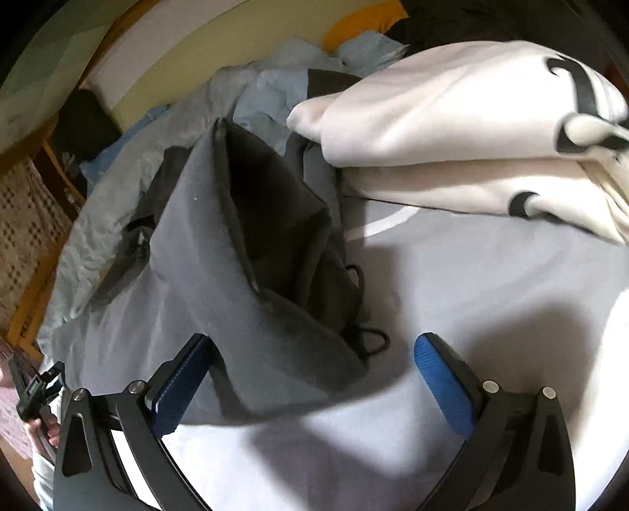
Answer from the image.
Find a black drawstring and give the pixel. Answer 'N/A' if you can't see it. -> (369,338)
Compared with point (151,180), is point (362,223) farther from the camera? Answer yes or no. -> no
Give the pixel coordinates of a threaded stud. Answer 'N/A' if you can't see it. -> N/A
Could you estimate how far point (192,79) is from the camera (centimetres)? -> 66.9 centimetres
